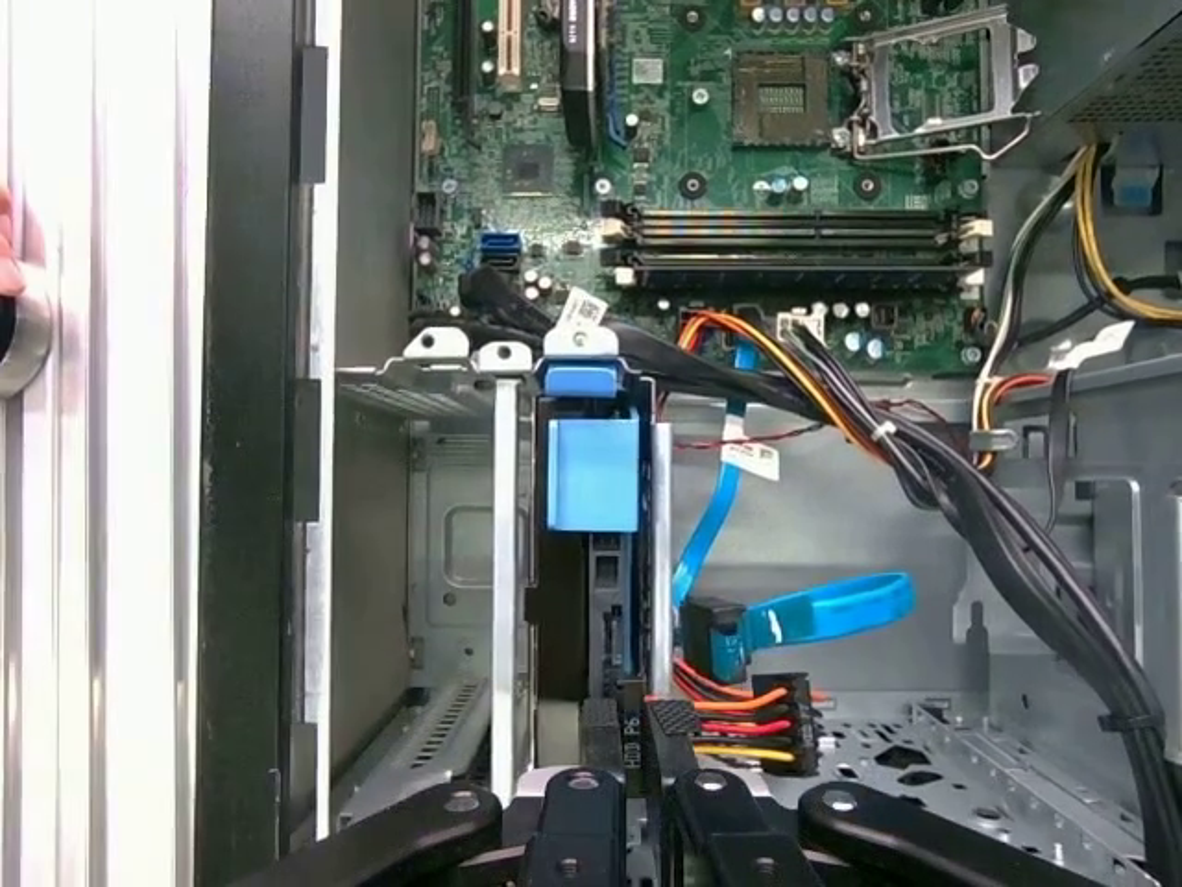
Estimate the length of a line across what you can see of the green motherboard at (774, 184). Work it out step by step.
Real span ≈ 24.1 cm
Edges: (418, 179), (981, 188)
Span in the image = √((981 - 418)² + (188 - 179)²) = 563 px
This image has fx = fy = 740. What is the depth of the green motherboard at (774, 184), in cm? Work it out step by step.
Depth = focal length · real span / span in the image = 740 · 24.1 / 563 = 31.7 cm
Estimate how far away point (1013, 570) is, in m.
0.21
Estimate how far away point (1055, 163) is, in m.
0.32
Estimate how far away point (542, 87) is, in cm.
31.7
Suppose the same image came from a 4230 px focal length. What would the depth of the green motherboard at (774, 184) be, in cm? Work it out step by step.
Depth = focal length · real span / span in the image = 4230 · 24.1 / 563 = 181.1 cm
